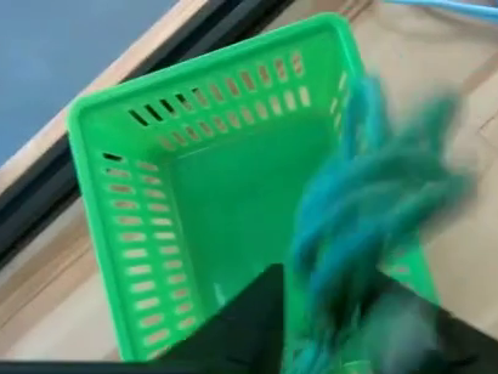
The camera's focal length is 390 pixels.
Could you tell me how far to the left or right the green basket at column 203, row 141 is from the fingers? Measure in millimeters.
Left by 52 mm
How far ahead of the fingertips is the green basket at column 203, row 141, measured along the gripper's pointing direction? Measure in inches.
About 4.2 in
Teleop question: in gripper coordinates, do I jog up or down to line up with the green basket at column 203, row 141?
Up
